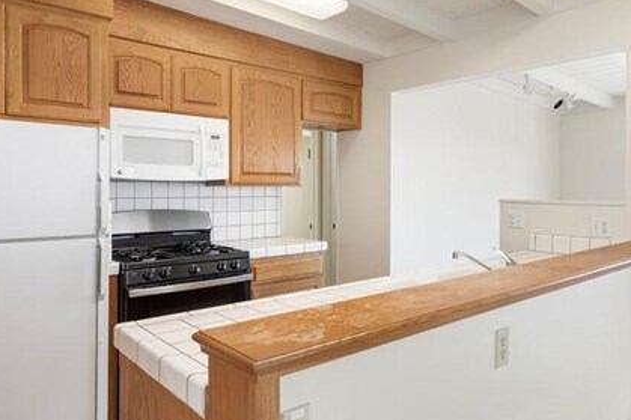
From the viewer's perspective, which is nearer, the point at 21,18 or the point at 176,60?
the point at 21,18

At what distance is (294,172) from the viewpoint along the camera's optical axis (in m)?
3.50

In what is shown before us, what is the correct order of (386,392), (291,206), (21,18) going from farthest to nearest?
(291,206) > (21,18) > (386,392)

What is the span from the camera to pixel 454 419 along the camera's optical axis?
1216 millimetres

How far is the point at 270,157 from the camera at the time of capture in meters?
3.36

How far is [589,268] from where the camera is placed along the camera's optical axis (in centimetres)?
157

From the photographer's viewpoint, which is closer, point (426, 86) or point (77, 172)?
point (77, 172)

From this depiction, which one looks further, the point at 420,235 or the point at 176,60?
the point at 420,235

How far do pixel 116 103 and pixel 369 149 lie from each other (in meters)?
1.90

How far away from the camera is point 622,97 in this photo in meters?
5.33

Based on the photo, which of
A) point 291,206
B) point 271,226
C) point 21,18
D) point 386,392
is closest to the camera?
point 386,392

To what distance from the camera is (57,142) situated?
2187 millimetres

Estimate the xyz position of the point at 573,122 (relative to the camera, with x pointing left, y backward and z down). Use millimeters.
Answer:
(-3427, -5934, -1160)

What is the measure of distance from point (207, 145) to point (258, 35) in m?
0.84

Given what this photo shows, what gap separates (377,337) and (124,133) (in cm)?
225

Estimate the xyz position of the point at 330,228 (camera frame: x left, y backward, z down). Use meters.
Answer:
(-0.15, -4.29, 0.16)

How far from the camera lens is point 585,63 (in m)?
4.02

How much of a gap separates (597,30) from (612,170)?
3903 millimetres

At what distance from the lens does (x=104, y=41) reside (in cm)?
232

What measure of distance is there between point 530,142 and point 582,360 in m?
4.50

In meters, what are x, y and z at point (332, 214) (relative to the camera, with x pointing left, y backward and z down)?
(-0.16, -4.27, 0.04)

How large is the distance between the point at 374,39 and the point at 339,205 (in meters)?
1.41

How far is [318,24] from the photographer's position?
3.09 metres
